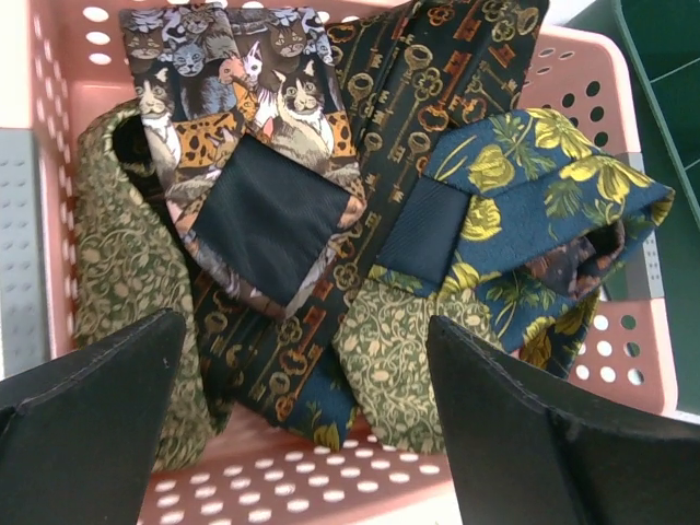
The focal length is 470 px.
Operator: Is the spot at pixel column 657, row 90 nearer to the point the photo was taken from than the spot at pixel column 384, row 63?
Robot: no
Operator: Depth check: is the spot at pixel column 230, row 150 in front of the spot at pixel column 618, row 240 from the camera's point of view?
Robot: yes
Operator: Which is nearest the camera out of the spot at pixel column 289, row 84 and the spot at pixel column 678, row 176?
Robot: the spot at pixel column 289, row 84
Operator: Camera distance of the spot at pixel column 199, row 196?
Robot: 15.7 centimetres
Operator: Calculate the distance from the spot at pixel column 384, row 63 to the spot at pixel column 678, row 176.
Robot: 20.0 centimetres
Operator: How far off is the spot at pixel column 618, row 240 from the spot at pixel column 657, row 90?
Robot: 21.5 centimetres
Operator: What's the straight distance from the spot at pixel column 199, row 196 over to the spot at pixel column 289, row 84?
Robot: 5.5 centimetres
